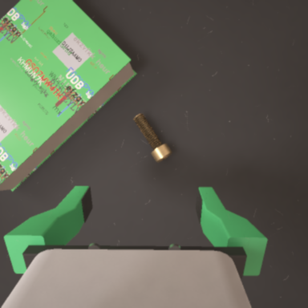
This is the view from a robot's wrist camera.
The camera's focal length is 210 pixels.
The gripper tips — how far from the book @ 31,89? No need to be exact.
roughly 16 centimetres
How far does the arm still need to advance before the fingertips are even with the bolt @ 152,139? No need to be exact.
8 centimetres or so.
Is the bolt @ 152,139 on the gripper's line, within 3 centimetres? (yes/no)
yes
